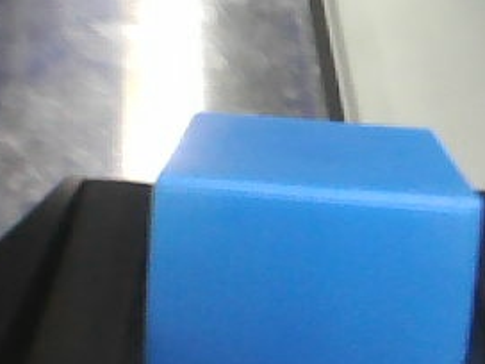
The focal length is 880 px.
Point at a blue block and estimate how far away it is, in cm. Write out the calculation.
Location: (314, 247)
Edges: (148, 295), (469, 320)
Span in the image = √((469 - 148)² + (320 - 295)²) = 322 px
True span ≈ 3.3 cm
Depth = focal length · true span / span in the image = 880 · 3.3 / 322 = 9.0 cm
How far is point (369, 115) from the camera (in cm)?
32.6
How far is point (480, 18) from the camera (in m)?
0.358
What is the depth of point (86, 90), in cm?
32.0
